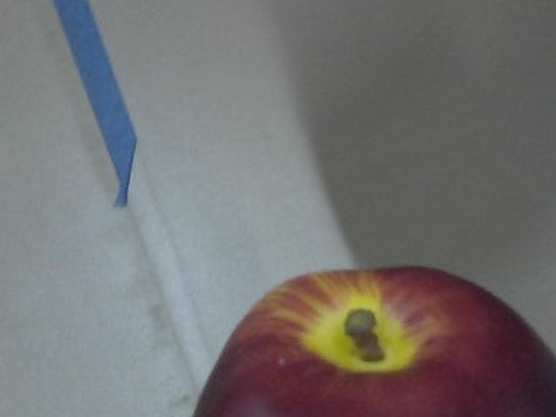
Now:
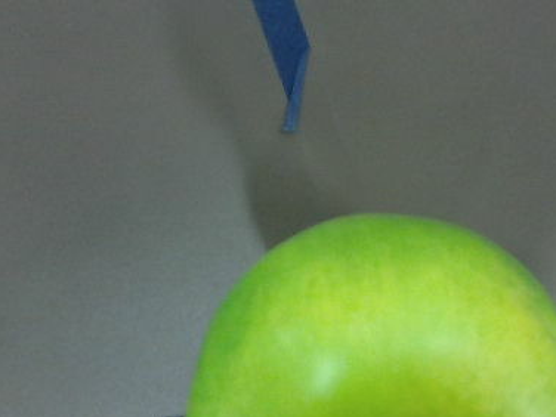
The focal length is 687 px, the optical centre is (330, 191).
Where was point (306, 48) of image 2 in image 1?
[134, 143]
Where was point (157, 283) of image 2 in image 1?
[14, 320]
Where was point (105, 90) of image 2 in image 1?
out of view
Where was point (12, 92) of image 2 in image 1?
out of view
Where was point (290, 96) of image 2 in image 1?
[121, 179]
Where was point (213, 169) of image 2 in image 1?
[60, 232]
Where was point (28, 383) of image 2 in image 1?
out of view
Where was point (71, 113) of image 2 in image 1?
out of view
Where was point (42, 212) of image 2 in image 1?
out of view
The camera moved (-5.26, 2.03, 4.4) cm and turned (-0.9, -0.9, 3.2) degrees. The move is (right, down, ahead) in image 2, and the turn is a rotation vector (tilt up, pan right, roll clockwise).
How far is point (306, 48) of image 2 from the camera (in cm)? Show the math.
In image 1: (134, 143)
Lens distortion: small
Without the rotation = (134, 143) rotated by (0.9, 0.9, -3.2) degrees = (143, 143)
Disparity in x = 143 - 306 = -163 px
Pixels from centre = 143 - 330 = -187 px
Depth = (focal length * move right - pixels from centre * move ahead) / disparity = (687 * (-5.26) - (-187) * 4.4) / (-163) = (-3613.62 - (-822.8)) / (-163) = -2790.82 / (-163) = 17.1 cm
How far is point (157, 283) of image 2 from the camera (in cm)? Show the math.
In image 1: (14, 320)
Lens distortion: small
Without the rotation = (14, 320) rotated by (0.9, 0.9, -3.2) degrees = (35, 325)
Disparity in x = 35 - 157 = -122 px
Pixels from centre = 35 - 330 = -295 px
Depth = (focal length * move right - pixels from centre * move ahead) / disparity = (687 * (-5.26) - (-295) * 4.4) / (-122) = (-3613.62 - (-1298)) / (-122) = -2315.62 / (-122) = 19.0 cm
